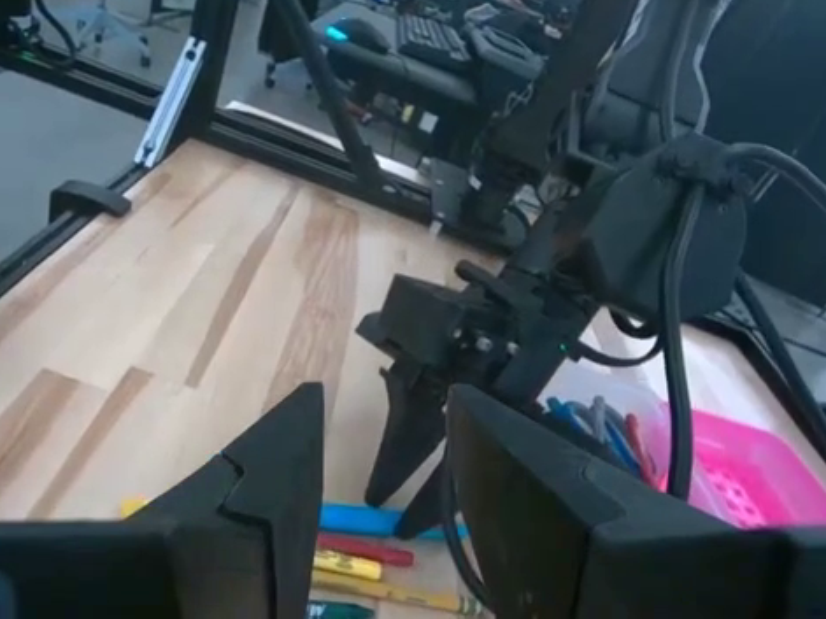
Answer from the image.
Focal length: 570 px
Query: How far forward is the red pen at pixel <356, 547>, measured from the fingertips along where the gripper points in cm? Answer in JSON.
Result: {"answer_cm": 14.7}
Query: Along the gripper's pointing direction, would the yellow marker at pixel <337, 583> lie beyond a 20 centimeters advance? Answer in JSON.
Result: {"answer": false}
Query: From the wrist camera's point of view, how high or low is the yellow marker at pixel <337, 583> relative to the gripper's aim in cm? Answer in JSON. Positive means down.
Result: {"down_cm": 17.6}
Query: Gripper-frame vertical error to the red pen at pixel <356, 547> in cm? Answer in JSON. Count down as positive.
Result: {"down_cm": 17.4}
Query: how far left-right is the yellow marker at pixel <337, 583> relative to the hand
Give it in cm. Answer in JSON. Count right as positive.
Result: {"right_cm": -0.9}
